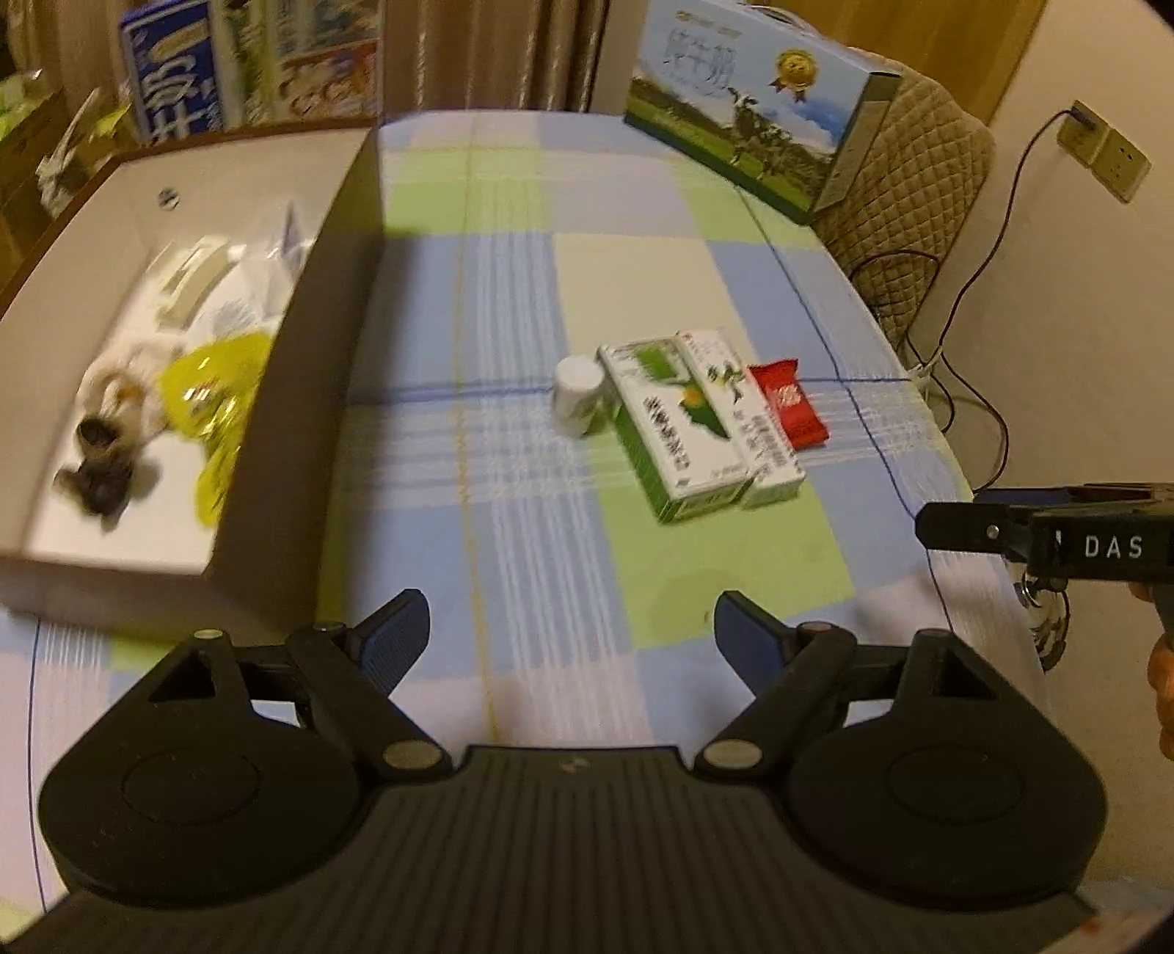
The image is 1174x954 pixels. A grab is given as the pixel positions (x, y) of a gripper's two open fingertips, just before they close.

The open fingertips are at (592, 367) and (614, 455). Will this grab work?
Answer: No

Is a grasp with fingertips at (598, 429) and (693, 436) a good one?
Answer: No

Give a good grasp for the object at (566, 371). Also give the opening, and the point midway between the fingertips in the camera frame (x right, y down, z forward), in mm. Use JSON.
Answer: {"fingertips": [[531, 403], [609, 411]], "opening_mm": 47, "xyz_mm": [-3, -35, 329]}

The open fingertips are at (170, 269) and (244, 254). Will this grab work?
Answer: No

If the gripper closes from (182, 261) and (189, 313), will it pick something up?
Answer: No

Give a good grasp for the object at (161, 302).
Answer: [[145, 304], [234, 268]]

